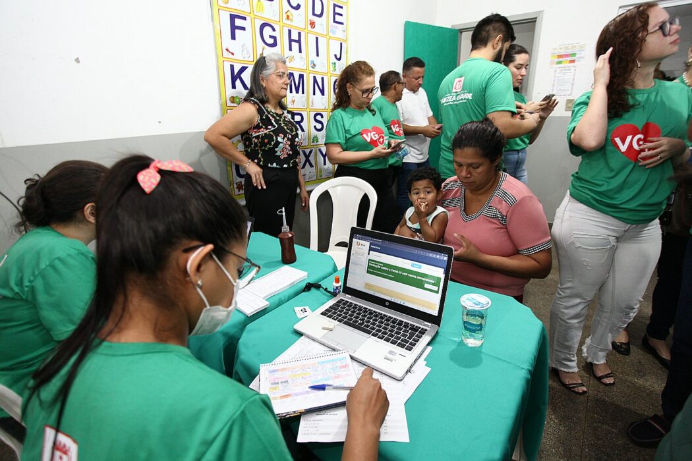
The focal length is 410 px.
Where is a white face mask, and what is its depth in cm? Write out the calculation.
Position in the image: (213, 311)
Endpoints: (209, 334), (215, 255)
Size in the image = sqrt((215 - 209)^2 + (334 - 255)^2) = 79 px
Actual size: about 14.1 cm
Depth = focal length * actual size / size in the image = 410 * 14.1 / 79 = 73.2 cm
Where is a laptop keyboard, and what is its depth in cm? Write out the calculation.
Position in the image: (375, 323)
Endpoints: (327, 307), (420, 339)
Size in the image = sqrt((420 - 327)^2 + (339 - 307)^2) = 98 px
Actual size: about 25.3 cm
Depth = focal length * actual size / size in the image = 410 * 25.3 / 98 = 105.8 cm
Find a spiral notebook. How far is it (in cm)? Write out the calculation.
Position in the image: (304, 377)
Endpoints: (259, 392), (355, 372)
Size in the image = sqrt((355 - 259)^2 + (392 - 372)^2) = 98 px
Actual size: about 20.8 cm
Depth = focal length * actual size / size in the image = 410 * 20.8 / 98 = 87.0 cm
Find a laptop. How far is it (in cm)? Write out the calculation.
Position in the image: (385, 301)
Endpoints: (347, 350), (429, 242)
Size in the image = sqrt((429 - 347)^2 + (350 - 242)^2) = 136 px
Actual size: about 35.0 cm
Depth = focal length * actual size / size in the image = 410 * 35.0 / 136 = 105.5 cm
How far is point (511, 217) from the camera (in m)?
1.30
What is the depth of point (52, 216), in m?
1.06
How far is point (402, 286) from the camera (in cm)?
108.6
